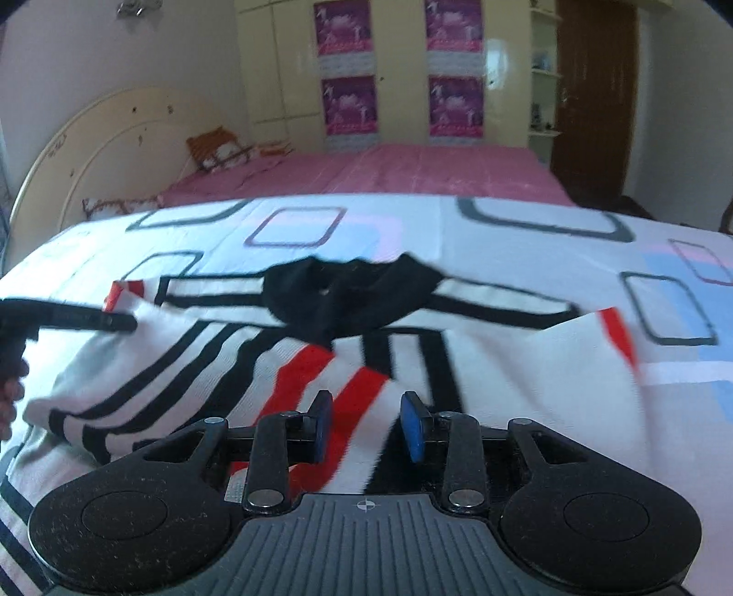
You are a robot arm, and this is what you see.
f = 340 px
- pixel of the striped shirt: [228, 358]
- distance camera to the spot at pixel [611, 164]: 2206 millimeters
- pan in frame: No
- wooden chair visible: No
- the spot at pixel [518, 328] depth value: 231 millimeters
